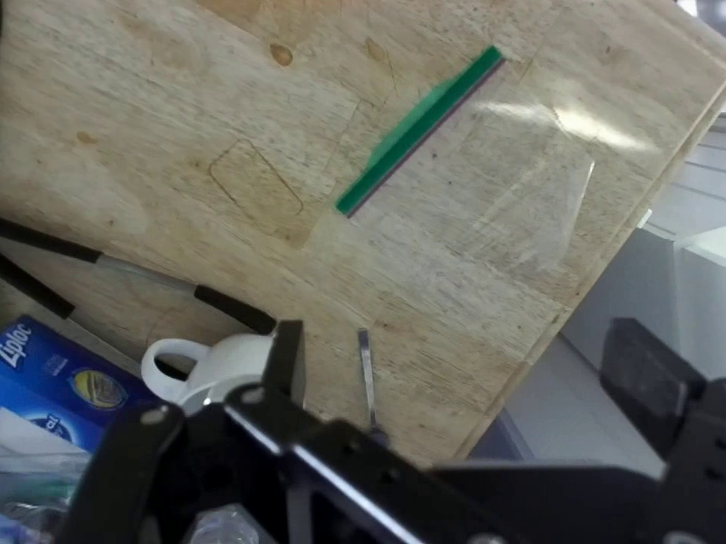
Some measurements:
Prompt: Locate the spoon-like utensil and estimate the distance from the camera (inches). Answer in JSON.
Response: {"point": [366, 370], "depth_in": 19.3}

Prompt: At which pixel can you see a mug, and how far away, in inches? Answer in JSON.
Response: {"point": [232, 362], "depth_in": 15.4}

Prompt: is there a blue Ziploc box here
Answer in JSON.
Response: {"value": true}

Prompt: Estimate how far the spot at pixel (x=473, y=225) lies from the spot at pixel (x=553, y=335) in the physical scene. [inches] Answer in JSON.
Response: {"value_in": 5.3}

